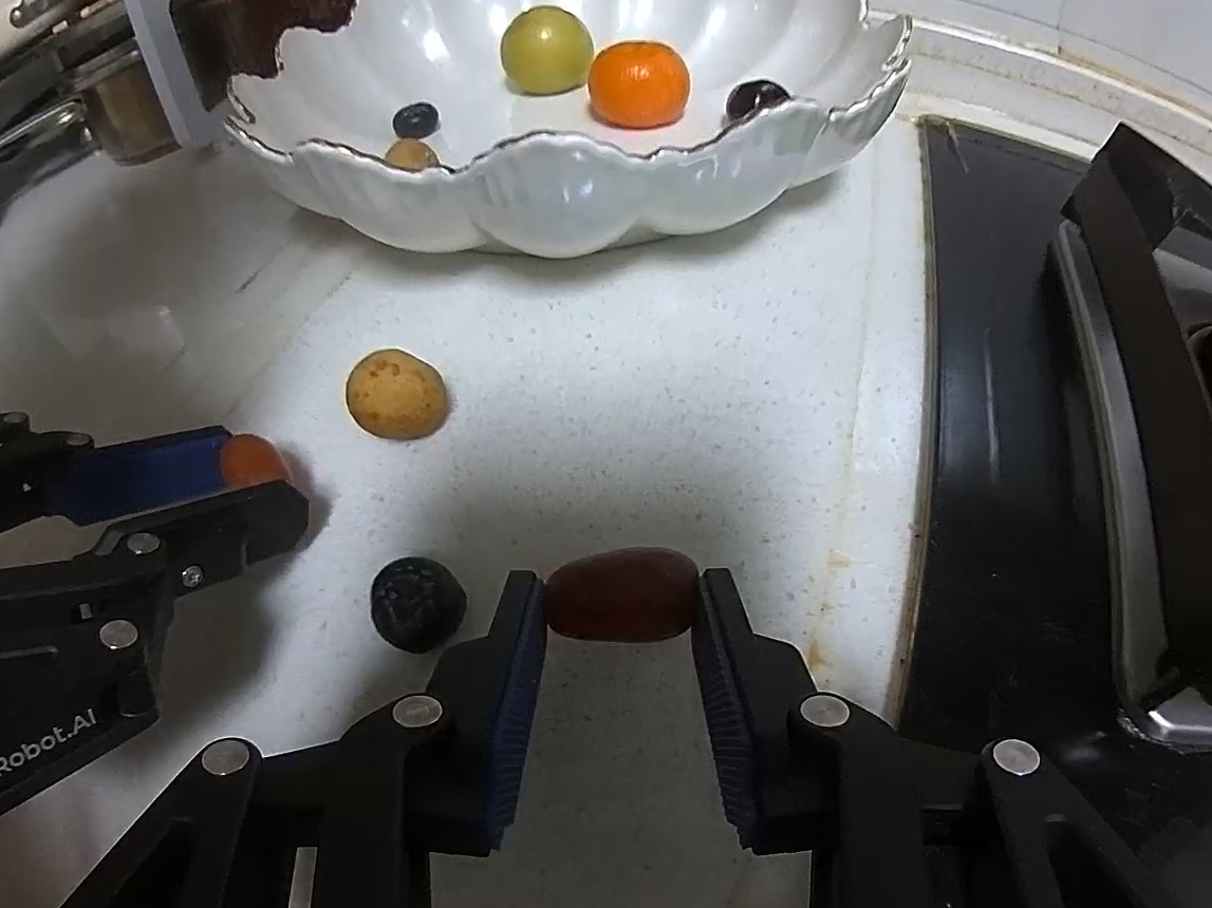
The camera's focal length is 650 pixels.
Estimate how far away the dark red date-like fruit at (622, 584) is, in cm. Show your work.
Real size ~ 1.8 cm
Edges: (622, 549), (622, 643)
Size in pixels = 643 - 549 = 94 px
Distance from the camera = focal length * real size / size in pixels = 650 * 1.8 / 94 = 12.4 cm
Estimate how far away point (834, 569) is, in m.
0.145
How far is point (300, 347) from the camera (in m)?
0.207
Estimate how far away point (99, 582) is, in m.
0.085
